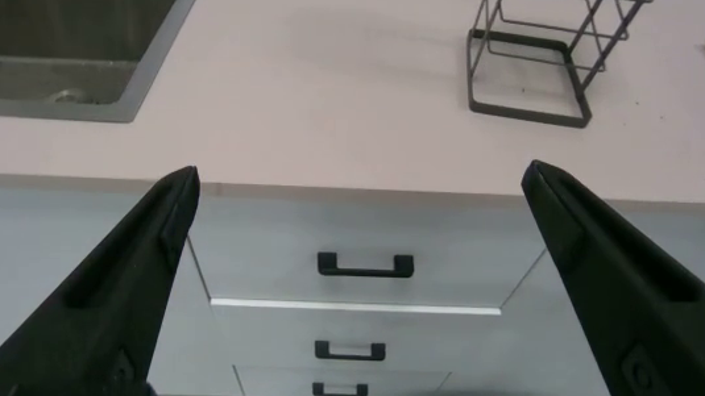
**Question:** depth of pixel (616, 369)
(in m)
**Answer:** Roughly 0.092 m from the viewpoint.

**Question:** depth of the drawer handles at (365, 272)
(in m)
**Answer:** Roughly 0.449 m from the viewpoint.

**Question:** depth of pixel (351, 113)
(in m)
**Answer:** Roughly 0.414 m from the viewpoint.

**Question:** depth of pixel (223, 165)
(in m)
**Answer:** Roughly 0.354 m from the viewpoint.

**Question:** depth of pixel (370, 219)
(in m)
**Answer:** Roughly 0.392 m from the viewpoint.

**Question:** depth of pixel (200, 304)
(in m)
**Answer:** Roughly 0.526 m from the viewpoint.

